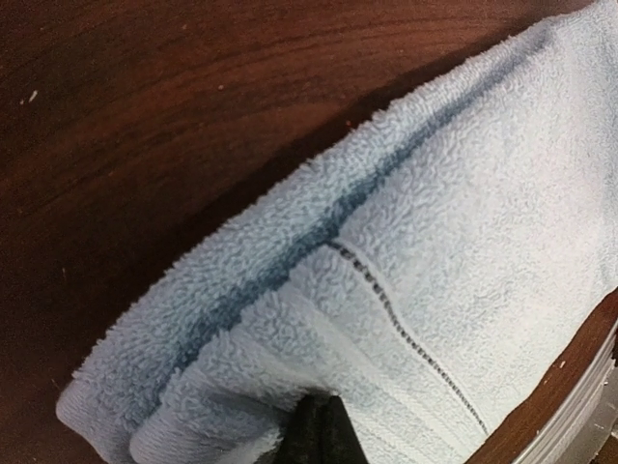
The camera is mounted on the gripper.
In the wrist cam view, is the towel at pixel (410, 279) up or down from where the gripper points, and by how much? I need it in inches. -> up: 1.6 inches
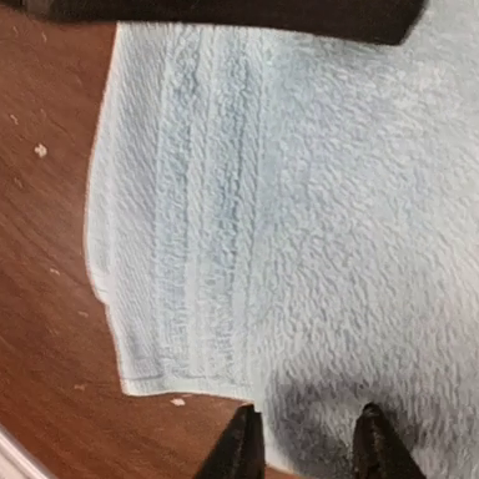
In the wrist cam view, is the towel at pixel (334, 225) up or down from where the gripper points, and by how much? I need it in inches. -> up: 1.6 inches
